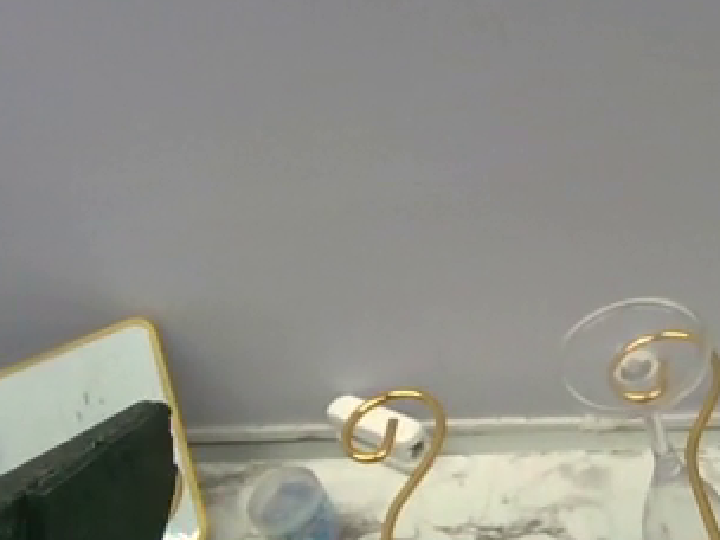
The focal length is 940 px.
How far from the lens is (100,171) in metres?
0.741

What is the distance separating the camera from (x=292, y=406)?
862 millimetres

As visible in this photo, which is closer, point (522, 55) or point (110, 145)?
point (522, 55)

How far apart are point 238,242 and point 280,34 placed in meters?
0.194

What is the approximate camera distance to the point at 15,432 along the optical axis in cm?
83.5

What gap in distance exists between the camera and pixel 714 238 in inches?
23.40

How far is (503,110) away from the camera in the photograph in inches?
23.09

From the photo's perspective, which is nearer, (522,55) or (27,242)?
(522,55)

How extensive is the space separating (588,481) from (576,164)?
0.246 metres

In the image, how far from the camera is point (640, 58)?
0.530 metres

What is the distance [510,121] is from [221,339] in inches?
14.05

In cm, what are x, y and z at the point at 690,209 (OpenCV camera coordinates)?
(21.5, -4.0, 58.7)

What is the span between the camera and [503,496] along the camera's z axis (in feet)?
2.313

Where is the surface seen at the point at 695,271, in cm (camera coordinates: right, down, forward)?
(23.0, 0.0, 61.7)

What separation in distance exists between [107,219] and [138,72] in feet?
0.503

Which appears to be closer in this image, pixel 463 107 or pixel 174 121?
pixel 463 107

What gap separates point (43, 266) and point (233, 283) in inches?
7.00

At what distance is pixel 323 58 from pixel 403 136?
0.072m

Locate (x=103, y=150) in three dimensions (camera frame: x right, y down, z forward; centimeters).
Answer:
(-18.7, -8.8, 72.4)

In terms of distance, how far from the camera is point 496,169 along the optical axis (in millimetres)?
618

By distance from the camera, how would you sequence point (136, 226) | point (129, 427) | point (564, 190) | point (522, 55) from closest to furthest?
point (129, 427)
point (522, 55)
point (564, 190)
point (136, 226)

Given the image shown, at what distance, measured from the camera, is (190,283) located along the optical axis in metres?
0.793

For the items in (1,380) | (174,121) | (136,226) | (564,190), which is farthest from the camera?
(1,380)
